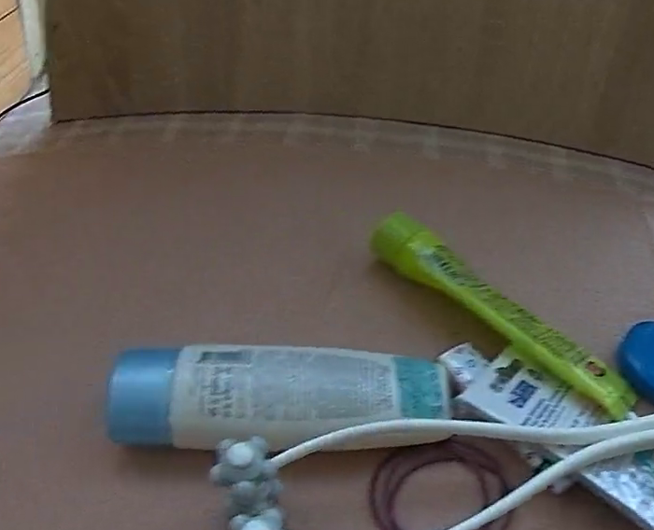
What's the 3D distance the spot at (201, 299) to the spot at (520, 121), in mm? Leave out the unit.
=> 267
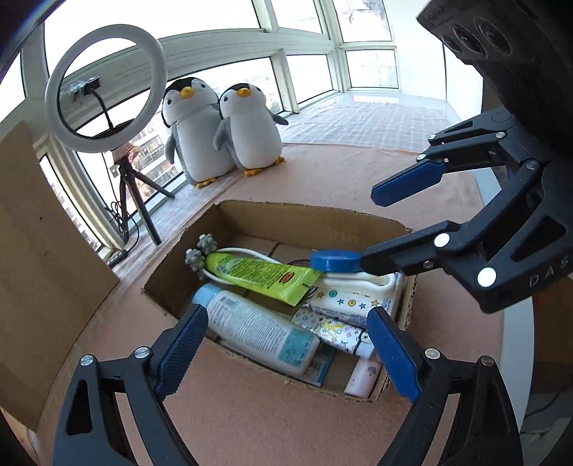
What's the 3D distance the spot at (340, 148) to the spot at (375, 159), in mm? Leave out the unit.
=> 97
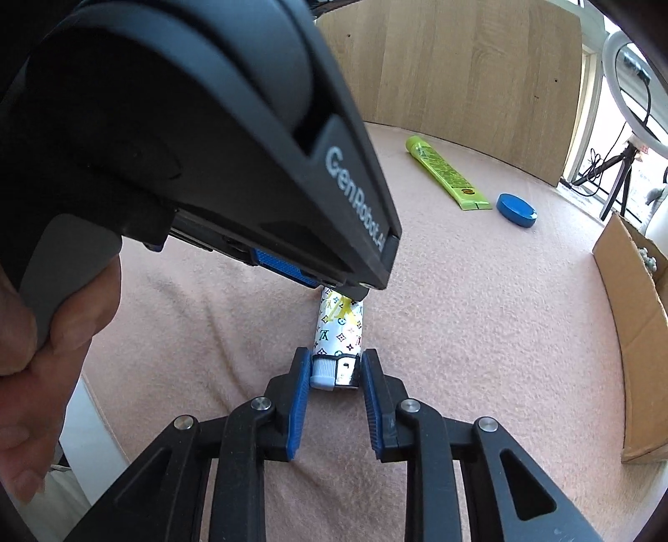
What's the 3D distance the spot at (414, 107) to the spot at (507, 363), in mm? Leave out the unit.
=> 465
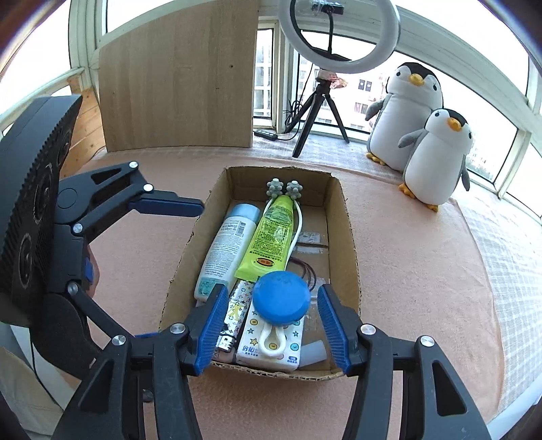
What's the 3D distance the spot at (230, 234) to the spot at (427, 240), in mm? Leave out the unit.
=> 323
